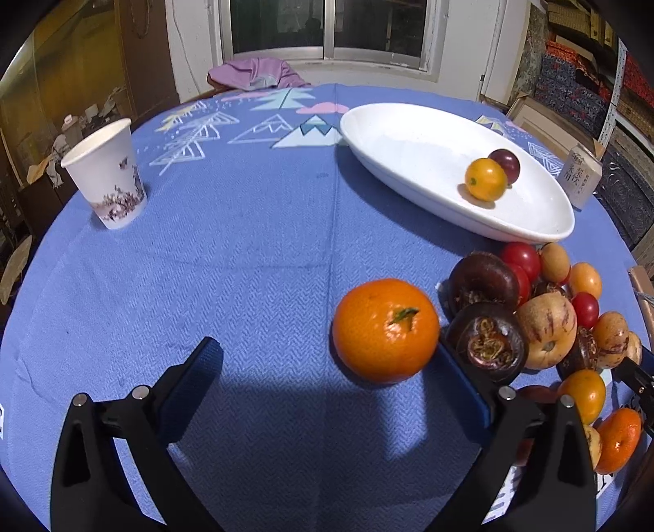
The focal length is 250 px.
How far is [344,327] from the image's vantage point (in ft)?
0.315

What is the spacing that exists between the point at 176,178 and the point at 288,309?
192mm

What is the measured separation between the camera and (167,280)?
13.8cm

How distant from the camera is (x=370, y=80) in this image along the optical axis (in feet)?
3.285

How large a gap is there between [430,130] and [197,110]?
1.314 feet

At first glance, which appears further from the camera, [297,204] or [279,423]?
[297,204]

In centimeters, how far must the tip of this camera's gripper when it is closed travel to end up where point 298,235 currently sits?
6.7

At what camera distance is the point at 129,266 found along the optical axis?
5.64 inches

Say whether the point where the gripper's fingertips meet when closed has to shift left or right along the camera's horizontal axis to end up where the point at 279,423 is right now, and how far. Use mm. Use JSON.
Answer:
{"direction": "left", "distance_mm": 19}

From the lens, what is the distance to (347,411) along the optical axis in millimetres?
99

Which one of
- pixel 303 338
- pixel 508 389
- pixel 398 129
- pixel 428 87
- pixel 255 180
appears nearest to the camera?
pixel 508 389

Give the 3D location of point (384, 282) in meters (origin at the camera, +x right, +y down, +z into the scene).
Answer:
(0.025, 0.005, 0.102)

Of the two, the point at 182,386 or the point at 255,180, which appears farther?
the point at 255,180

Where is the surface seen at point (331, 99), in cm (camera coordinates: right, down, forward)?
(1.4, -28.0, 34.5)

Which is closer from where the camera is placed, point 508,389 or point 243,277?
point 508,389

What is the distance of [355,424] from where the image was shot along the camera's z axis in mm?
96

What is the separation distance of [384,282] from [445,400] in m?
0.067

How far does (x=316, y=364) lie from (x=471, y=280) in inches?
3.39

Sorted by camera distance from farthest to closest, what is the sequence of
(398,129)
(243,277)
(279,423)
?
(398,129), (243,277), (279,423)

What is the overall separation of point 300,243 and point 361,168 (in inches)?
4.12

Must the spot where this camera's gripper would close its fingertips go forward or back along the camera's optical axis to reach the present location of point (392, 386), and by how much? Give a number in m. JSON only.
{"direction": "back", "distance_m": 0.025}

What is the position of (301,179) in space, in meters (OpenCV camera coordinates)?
(-0.019, -0.077, 0.202)

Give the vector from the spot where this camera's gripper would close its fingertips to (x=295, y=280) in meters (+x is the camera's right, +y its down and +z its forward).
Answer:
(-0.016, -0.029, 0.010)

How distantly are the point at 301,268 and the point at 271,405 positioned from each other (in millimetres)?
78

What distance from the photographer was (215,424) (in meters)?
0.091

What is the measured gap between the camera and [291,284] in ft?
0.457

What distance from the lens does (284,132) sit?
26.5 cm
